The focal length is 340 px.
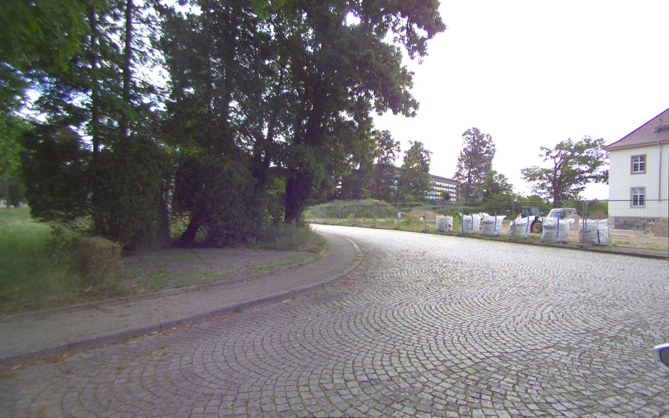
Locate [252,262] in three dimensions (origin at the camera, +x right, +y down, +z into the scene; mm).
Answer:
(-2151, 1254, 8764)

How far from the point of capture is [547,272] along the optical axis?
28.0 ft

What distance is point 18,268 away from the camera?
6195 mm

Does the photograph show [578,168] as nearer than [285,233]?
No

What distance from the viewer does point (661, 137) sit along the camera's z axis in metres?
38.8

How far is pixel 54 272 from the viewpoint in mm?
5892

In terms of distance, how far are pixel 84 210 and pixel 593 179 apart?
8754 cm

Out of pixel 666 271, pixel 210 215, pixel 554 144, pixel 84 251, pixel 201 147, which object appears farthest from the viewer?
pixel 554 144

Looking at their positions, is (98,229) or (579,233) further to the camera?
(579,233)

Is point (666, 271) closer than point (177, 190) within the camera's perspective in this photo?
Yes

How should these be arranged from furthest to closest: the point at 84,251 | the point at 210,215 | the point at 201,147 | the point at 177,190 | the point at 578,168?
the point at 578,168
the point at 201,147
the point at 177,190
the point at 210,215
the point at 84,251

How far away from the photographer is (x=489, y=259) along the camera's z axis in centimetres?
1068

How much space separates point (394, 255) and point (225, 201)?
616cm

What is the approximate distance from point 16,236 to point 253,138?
8428 millimetres

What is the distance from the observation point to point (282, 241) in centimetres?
1309

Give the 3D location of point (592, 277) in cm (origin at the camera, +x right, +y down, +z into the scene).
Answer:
(589, 145, 791)

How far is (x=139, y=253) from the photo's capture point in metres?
10.2

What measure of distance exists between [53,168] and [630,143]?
2145 inches

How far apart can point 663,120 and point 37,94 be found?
57.1m

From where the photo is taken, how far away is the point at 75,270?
6.34m

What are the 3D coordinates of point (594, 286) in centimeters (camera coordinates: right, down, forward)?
(523, 146, 699)

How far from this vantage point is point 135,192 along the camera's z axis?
34.4 ft

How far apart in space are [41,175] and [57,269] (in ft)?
13.8
